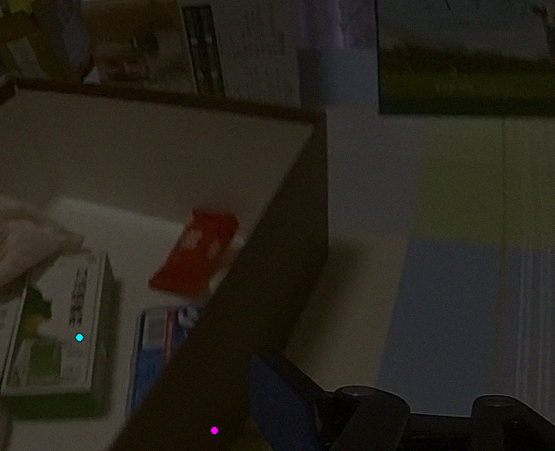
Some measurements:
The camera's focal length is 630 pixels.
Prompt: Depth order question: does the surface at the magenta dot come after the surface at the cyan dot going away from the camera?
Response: no

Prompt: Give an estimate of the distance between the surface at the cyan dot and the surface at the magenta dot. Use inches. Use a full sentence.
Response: Measured in 3D, the distance from the surface at the cyan dot to the surface at the magenta dot is 4.2 inches.

